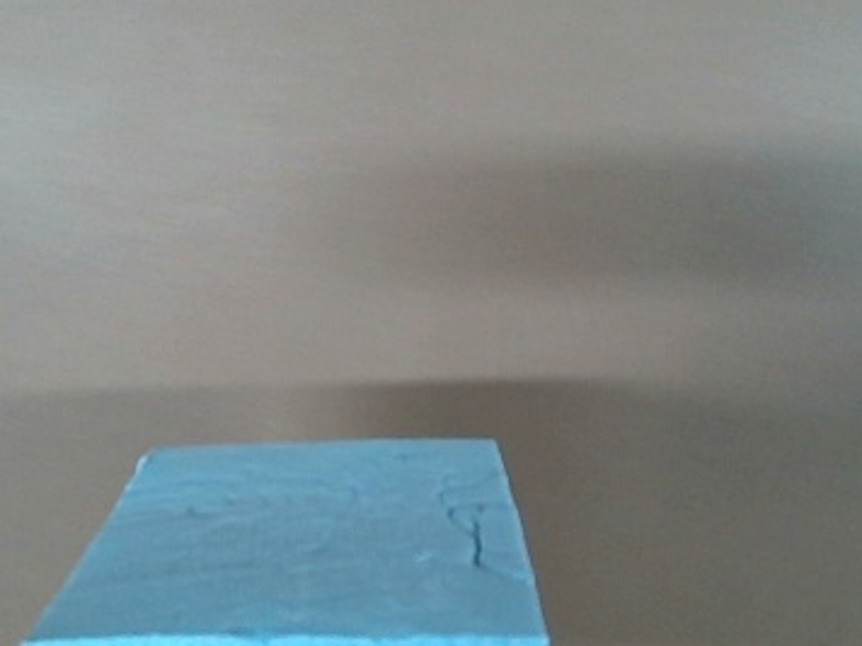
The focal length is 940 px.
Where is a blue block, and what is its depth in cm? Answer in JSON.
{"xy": [328, 598], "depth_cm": 11.9}
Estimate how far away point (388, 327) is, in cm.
22.4
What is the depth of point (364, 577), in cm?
12.4
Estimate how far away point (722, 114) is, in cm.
21.3
